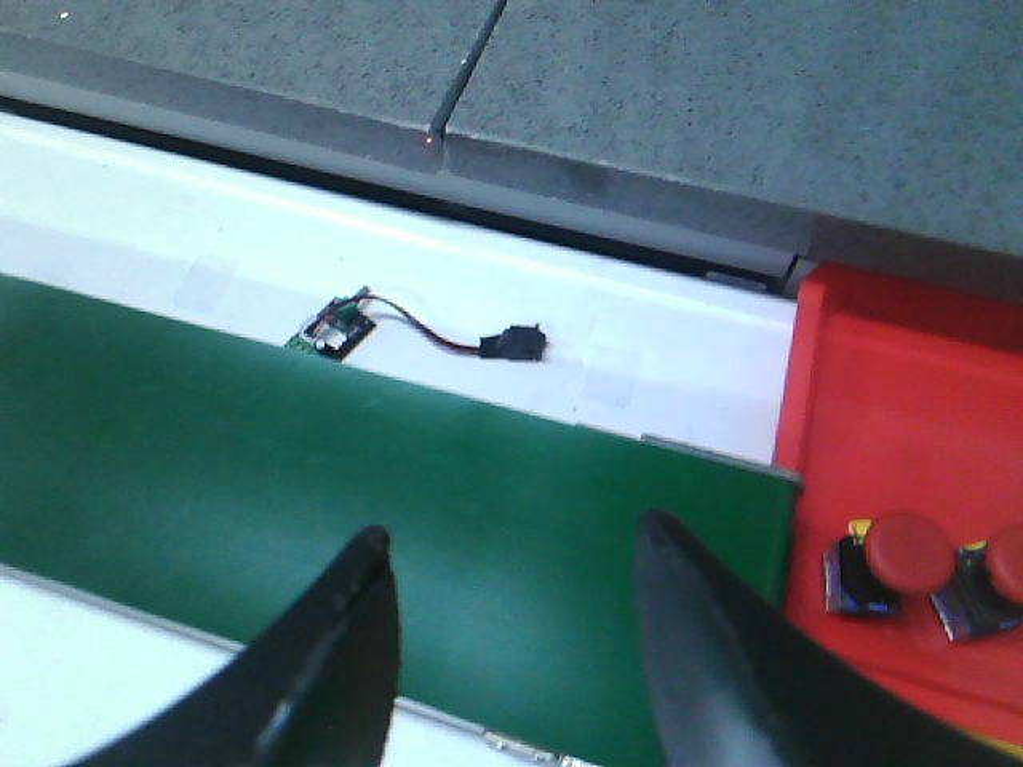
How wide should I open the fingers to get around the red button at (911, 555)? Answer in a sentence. It measures about 3.7 cm.
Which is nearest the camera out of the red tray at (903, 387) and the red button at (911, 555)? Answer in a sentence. The red button is closest.
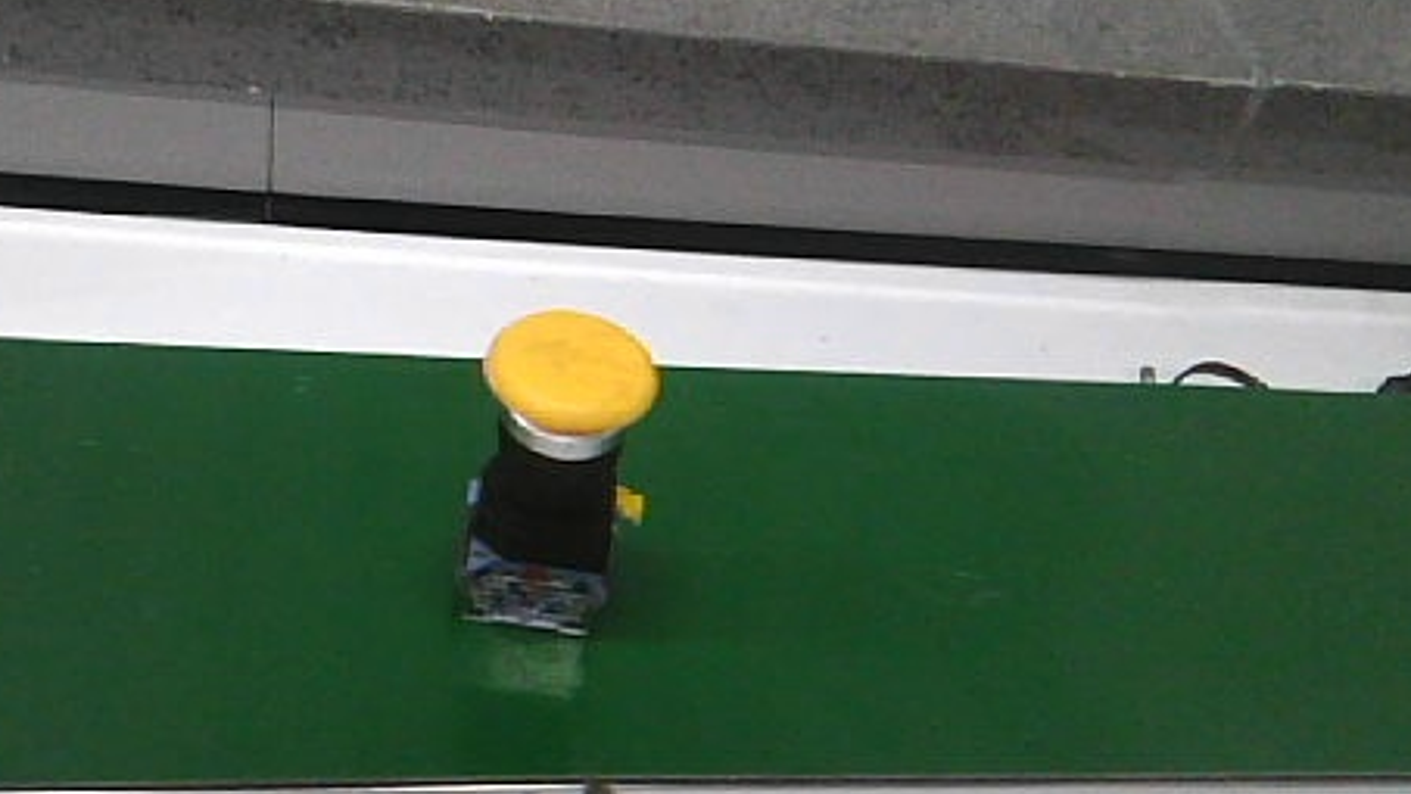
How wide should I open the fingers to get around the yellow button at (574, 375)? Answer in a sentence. It measures about 3.7 cm.
